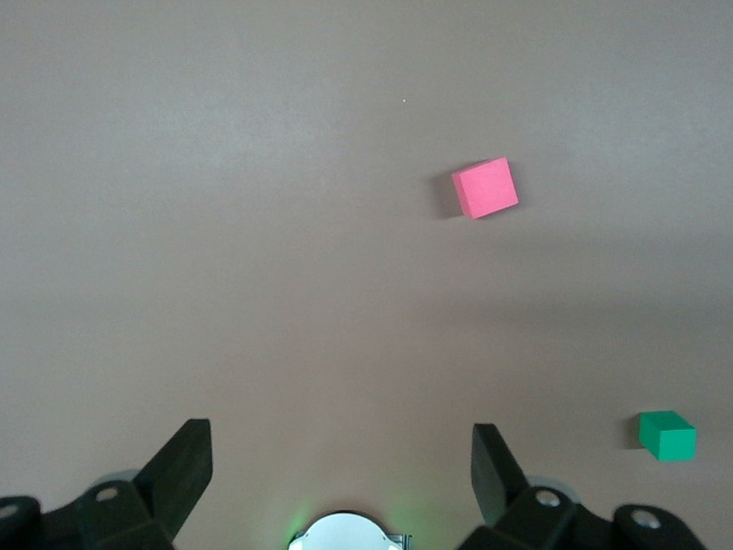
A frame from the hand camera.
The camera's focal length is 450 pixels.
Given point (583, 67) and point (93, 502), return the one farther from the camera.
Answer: point (583, 67)
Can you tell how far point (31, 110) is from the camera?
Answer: 0.593 metres
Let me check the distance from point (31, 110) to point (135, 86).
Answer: 0.149 metres
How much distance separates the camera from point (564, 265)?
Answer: 0.619 metres
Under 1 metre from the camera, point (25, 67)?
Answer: yes
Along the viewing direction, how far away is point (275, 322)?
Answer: 0.651 metres
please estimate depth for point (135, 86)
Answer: 0.582 metres
